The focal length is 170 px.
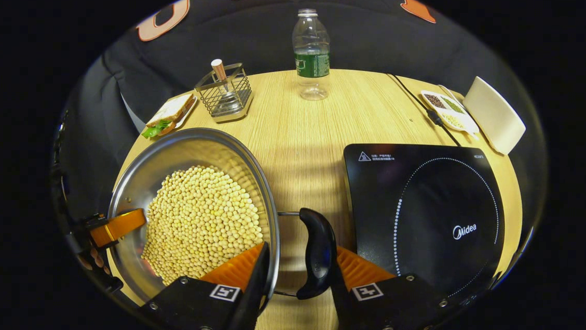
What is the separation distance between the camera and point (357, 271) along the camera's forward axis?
79 millimetres

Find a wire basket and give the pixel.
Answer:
[223, 96]

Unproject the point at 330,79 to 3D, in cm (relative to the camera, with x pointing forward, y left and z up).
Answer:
(34.8, -9.0, 23.8)

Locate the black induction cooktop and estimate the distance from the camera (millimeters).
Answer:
[428,213], 120 millimeters

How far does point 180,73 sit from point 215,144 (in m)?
0.472

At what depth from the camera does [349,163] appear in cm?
16.6

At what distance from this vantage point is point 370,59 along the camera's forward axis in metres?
0.346

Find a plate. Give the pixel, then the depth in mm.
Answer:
(188,111), 328 mm

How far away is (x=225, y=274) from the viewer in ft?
0.252

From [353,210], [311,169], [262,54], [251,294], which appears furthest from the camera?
[262,54]

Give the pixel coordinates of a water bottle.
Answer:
[311,56]

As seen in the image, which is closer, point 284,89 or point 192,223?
point 192,223

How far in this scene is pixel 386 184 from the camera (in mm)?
147

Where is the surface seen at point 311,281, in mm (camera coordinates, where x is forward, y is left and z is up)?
(85, -12, -88)

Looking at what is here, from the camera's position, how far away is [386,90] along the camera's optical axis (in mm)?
306

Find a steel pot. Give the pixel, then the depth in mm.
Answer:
(169, 155), 182 mm

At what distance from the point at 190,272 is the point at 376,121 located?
1.219 feet

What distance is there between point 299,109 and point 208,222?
25.1cm

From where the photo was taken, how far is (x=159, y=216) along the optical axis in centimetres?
17.3

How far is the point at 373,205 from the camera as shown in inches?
5.40

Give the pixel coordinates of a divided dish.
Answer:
(446, 111)

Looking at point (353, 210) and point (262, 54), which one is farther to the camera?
point (262, 54)

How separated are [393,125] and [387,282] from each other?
0.880 ft
